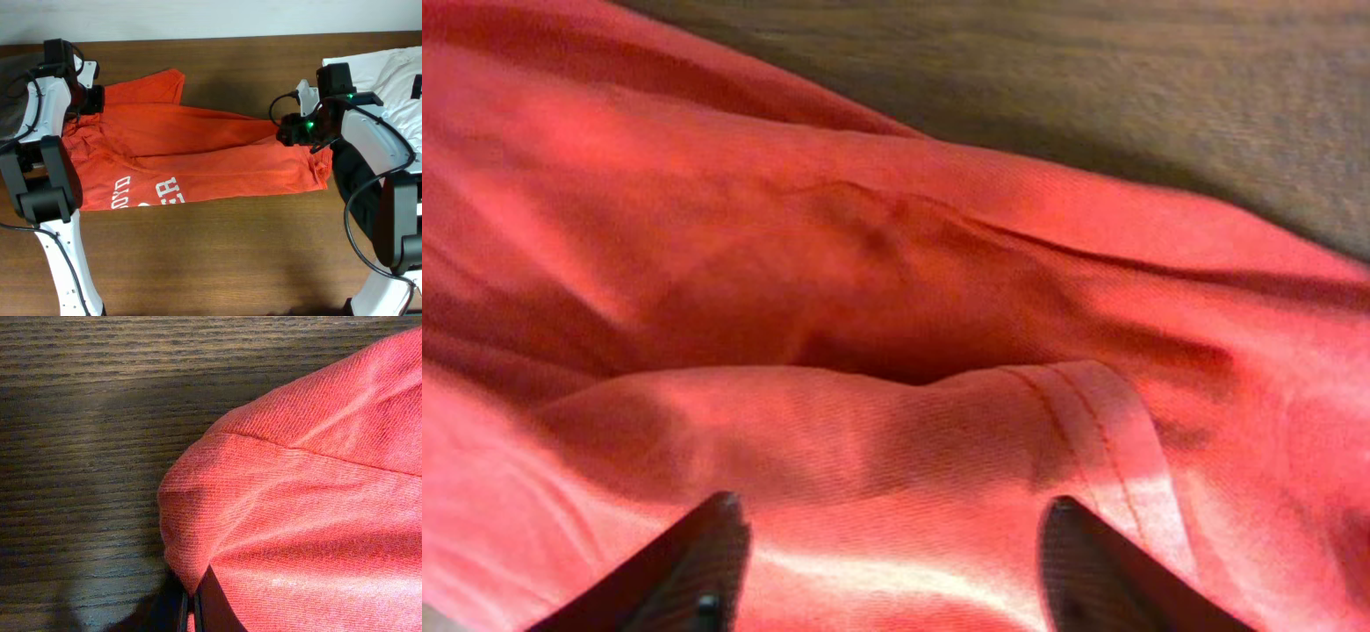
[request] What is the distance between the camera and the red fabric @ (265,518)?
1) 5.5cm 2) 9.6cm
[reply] 2
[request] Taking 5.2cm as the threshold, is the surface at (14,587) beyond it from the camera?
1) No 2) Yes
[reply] 2
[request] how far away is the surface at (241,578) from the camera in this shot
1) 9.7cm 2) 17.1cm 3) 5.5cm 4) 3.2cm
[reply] 1
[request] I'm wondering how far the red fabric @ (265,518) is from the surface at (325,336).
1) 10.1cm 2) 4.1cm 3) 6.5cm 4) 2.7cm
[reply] 3
